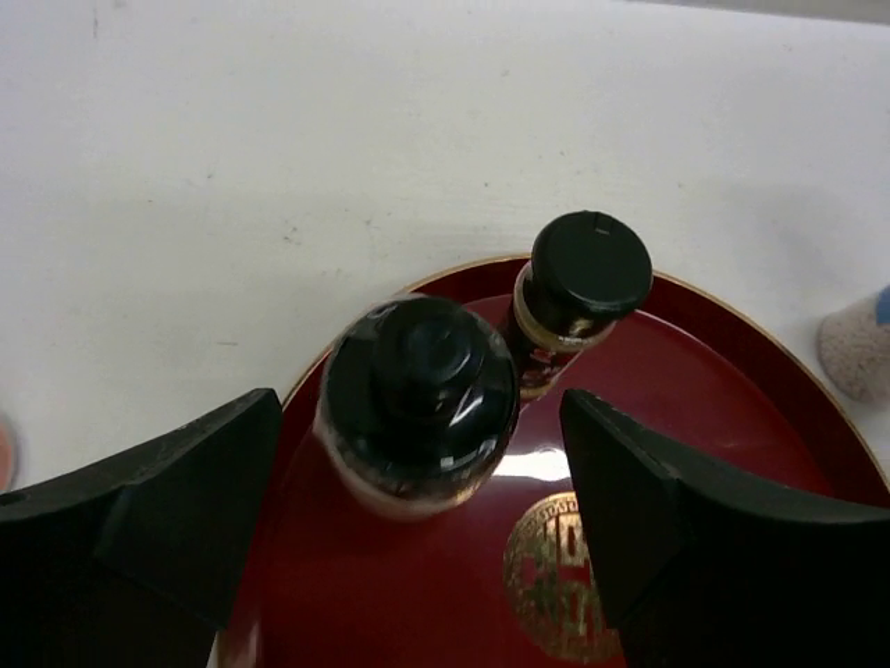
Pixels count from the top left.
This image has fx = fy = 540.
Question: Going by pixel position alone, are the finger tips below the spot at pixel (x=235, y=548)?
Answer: no

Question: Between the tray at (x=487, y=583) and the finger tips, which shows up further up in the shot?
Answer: the finger tips

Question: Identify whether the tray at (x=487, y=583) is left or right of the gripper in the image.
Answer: right

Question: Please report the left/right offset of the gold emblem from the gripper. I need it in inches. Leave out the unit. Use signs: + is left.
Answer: -2.2

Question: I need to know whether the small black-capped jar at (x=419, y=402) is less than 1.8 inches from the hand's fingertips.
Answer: yes

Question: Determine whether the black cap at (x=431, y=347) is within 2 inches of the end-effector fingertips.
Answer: yes

